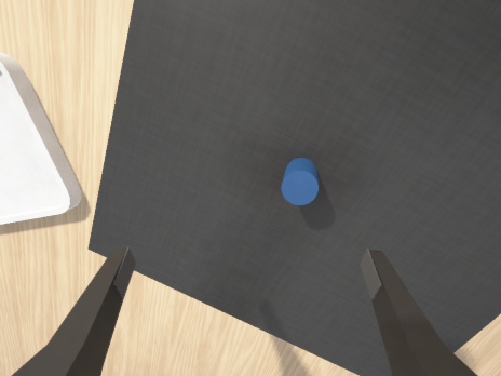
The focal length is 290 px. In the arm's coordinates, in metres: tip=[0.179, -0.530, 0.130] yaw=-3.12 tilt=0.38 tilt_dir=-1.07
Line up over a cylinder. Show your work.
Cylinder: at (300, 182)
Spot straight below the gripper: (272, 187)
Gap right in the picture ≈ 0.019 m
Gap up in the picture ≈ 0.015 m
Picture right, in the arm's axes = (cos(yaw), sin(yaw)) = (cos(-3.12), sin(-3.12)) = (-1.000, -0.022)
Picture up, in the arm's axes = (-sin(yaw), cos(yaw)) = (0.022, -1.000)
Move = gap right · picture right + gap up · picture up = 0.019 · (-1.000, -0.022) + 0.015 · (0.022, -1.000) = (-0.019, -0.015) m
New position = tip + move = (0.179, -0.530) + (-0.019, -0.015) = (0.160, -0.545) m
Distance to move = √((-0.019)² + (-0.015)²) = 0.024 m
Lined up already (within 0.02 m)? 0.024 ≥ 0.02, so no
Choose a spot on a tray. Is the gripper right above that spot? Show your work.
Tray: at (3, 147)
Spot straight below the gripper: (272, 187)
Gap right in the picture ≈ -0.204 m
Gap up in the picture ≈ 0.018 m
Picture right, in the arm's axes = (cos(yaw), sin(yaw)) = (cos(-3.12), sin(-3.12)) = (-1.000, -0.022)
Picture up, in the arm's axes = (-sin(yaw), cos(yaw)) = (0.022, -1.000)
Move = gap right · picture right + gap up · picture up = -0.204 · (-1.000, -0.022) + 0.018 · (0.022, -1.000) = (0.204, -0.014) m
New position = tip + move = (0.179, -0.530) + (0.204, -0.014) = (0.383, -0.544) m
Distance to move = √(0.204² + (-0.014)²) = 0.204 m
Lined up (within 0.02 m)? 0.204 ≥ 0.02, so no
